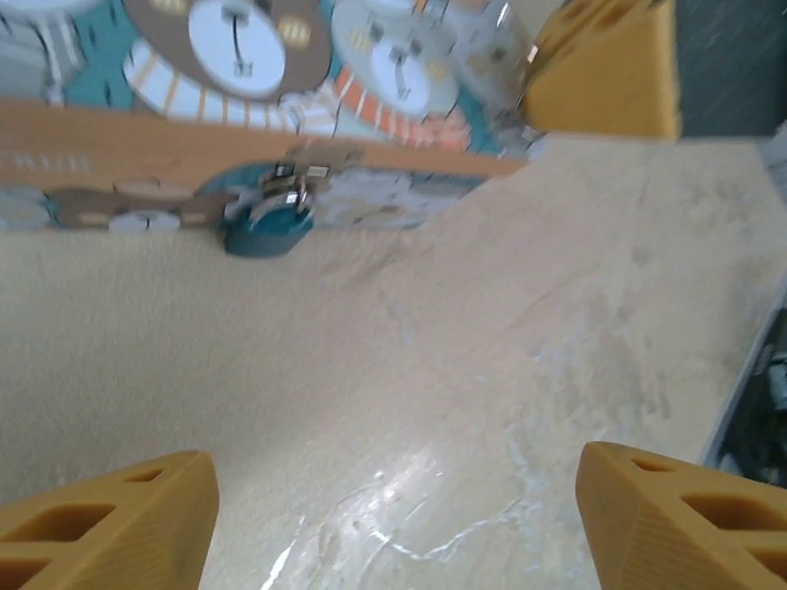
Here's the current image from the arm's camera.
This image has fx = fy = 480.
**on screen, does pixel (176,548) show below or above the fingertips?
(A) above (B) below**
(B)

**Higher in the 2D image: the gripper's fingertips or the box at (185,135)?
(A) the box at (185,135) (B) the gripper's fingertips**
(A)

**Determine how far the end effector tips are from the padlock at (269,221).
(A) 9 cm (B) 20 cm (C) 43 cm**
(A)

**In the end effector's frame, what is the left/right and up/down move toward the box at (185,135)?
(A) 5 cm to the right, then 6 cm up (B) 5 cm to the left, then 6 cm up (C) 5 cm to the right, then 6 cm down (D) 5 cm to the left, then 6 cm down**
(B)

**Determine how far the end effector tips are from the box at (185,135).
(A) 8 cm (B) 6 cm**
(A)

